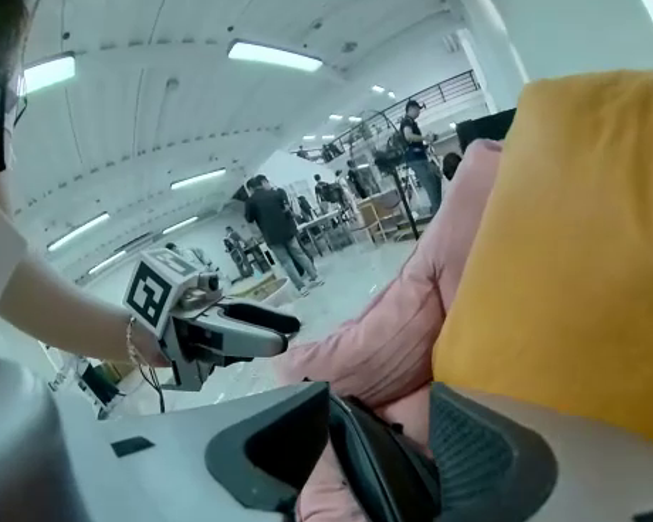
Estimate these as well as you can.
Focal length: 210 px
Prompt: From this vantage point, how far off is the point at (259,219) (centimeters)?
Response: I'd say 284.6cm.

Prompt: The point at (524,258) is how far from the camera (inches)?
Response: The point at (524,258) sits about 5.5in away.

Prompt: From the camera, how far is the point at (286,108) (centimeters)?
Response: 358.9cm.

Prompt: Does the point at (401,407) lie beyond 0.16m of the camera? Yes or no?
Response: yes

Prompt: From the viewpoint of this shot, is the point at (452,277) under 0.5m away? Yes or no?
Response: yes

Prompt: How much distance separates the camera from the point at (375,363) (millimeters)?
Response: Roughly 399mm.

